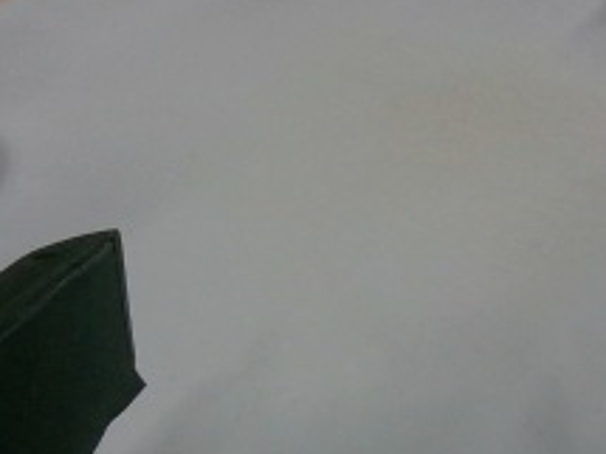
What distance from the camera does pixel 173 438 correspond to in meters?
0.174

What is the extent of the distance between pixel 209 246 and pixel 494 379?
0.371 ft

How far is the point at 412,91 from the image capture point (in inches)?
12.23

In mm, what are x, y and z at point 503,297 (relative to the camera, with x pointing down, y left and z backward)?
(24, -68, -202)

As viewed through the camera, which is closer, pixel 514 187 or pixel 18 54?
pixel 514 187

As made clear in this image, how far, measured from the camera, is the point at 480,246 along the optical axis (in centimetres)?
22.2

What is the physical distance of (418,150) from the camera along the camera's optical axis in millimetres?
270

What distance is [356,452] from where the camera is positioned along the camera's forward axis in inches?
6.49

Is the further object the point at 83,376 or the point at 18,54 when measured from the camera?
the point at 18,54

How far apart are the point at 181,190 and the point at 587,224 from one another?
163 millimetres

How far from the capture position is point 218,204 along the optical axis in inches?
9.87

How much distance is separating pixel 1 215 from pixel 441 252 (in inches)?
6.79

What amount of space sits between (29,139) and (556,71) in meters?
0.266

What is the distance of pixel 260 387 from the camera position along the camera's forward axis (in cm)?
18.4

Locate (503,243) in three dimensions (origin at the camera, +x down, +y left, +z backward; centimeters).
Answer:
(0.6, -7.5, -22.2)

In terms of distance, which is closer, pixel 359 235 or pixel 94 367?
pixel 94 367

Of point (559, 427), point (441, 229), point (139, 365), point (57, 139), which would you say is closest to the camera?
point (559, 427)

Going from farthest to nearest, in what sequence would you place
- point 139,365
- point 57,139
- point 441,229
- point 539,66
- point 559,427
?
point 539,66 → point 57,139 → point 441,229 → point 139,365 → point 559,427

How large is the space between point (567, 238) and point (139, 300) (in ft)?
0.511

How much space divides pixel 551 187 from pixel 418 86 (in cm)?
9.9

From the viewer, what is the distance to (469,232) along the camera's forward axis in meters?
0.227

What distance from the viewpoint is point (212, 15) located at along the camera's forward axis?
0.397m

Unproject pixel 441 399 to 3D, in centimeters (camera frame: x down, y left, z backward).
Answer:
(5.0, -4.1, -17.5)
